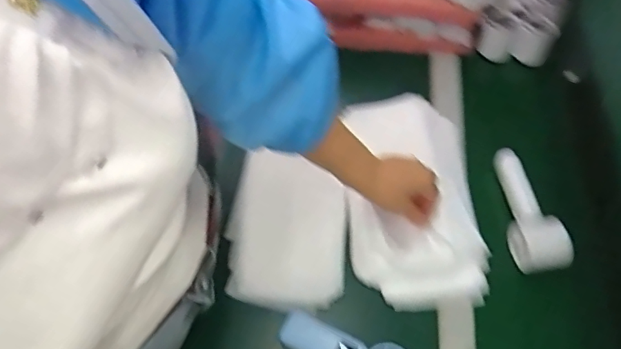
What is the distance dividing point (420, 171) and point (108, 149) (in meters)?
0.411

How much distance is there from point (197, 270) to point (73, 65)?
0.865ft

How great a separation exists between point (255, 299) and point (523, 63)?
1.815 feet

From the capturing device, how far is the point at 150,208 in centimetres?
30.1

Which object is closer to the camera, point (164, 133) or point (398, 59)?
point (164, 133)

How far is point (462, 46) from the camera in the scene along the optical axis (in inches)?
29.93

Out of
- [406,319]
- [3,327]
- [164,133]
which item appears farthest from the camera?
[406,319]

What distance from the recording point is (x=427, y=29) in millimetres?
748

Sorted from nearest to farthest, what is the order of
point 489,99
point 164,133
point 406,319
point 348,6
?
point 164,133 < point 406,319 < point 348,6 < point 489,99

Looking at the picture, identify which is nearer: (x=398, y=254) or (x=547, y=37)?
(x=398, y=254)

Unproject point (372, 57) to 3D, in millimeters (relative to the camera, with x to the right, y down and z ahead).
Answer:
(97, -178, 756)

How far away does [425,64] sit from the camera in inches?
29.53

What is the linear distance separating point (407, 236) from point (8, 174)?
1.536ft

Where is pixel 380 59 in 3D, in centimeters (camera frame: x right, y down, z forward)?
(10.8, -17.6, 75.5)

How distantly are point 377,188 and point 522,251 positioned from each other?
22.7 centimetres

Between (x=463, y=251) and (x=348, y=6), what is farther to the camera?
(x=348, y=6)

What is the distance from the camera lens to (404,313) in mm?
593

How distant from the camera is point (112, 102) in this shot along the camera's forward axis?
0.257m

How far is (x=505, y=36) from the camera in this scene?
0.752 metres

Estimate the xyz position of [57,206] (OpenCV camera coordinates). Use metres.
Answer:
(-0.114, 0.014, 0.243)

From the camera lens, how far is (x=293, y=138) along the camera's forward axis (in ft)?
1.543

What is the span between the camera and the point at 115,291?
313 mm

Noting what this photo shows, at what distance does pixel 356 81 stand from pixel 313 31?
328 mm
